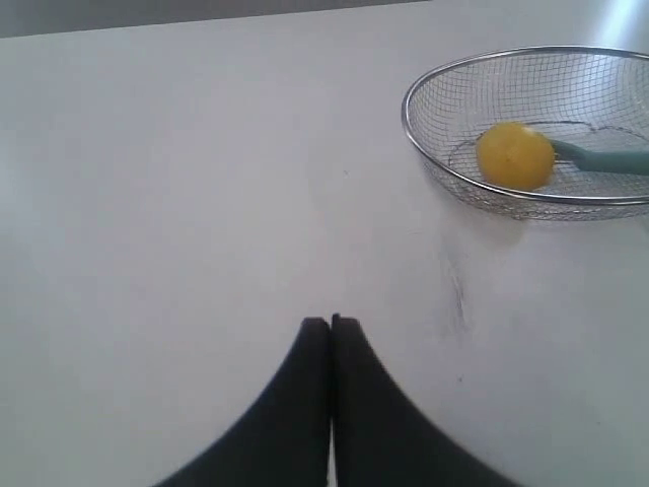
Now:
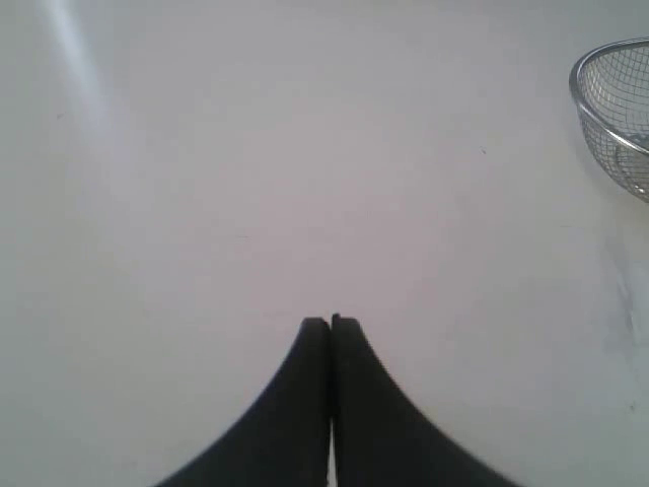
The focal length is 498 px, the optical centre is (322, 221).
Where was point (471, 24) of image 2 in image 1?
[326, 46]
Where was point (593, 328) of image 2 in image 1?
[434, 320]
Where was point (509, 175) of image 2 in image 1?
[367, 196]
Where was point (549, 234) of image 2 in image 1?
[399, 246]
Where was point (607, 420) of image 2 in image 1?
[445, 393]
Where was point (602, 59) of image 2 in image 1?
[425, 86]
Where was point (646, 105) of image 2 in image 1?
[469, 114]
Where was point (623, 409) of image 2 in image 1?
[456, 382]
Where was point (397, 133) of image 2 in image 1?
[271, 170]
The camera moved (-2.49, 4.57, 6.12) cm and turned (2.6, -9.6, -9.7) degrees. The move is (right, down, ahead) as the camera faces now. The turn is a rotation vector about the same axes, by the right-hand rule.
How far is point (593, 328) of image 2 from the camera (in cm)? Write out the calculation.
Match in image 1: (434, 320)
Lens distortion: small
Corrected for the turn = (434, 320) rotated by (-2.6, 9.6, 9.7) degrees = (505, 375)
Shift in x = 505 - 593 = -88 px
Pixels from centre = 505 - 322 = 183 px
Depth = (focal length * move right - pixels from centre * move ahead) / shift = (498 * (-2.49) - 183 * 6.12) / (-88) = (-1240.02 - 1119.96) / (-88) = -2359.98 / (-88) = 26.8 cm
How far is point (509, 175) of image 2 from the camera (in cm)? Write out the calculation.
Match in image 1: (367, 196)
Lens distortion: small
Corrected for the turn = (367, 196) rotated by (-2.6, 9.6, 9.7) degrees = (455, 234)
Shift in y = 234 - 175 = 59 px
Pixels from centre = 234 - 221 = 13 px
Depth = (focal length * move down - pixels from centre * move ahead) / shift = (498 * 4.57 - 13 * 6.12) / 59 = (2275.86 - 79.56) / 59 = 2196.3 / 59 = 37.2 cm
